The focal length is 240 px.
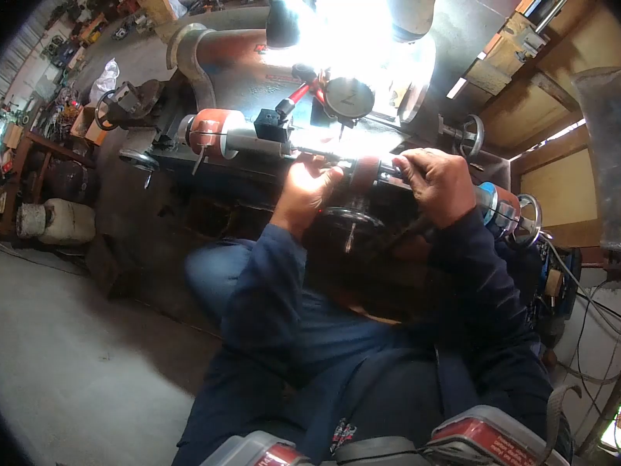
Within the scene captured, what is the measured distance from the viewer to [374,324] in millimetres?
466

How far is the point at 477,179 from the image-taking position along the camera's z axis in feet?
3.323

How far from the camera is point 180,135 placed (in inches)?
13.13

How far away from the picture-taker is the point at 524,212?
0.304m

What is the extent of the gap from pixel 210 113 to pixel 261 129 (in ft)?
0.341

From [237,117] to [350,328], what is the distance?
1.465 ft

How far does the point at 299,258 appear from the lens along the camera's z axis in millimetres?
373

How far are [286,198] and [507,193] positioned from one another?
36.0 centimetres

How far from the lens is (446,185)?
23.3 centimetres

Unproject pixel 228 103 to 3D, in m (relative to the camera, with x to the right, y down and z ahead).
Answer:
(-0.192, -0.297, 0.470)

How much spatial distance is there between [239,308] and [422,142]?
48.0cm

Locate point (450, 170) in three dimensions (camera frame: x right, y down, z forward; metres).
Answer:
(0.156, -0.072, 0.229)

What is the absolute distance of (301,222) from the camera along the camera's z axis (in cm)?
35.9

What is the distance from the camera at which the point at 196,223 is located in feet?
2.884

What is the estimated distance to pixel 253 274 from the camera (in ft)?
1.105

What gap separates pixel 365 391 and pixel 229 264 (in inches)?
11.24

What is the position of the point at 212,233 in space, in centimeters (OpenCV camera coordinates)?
(-37.8, 0.1, 87.0)
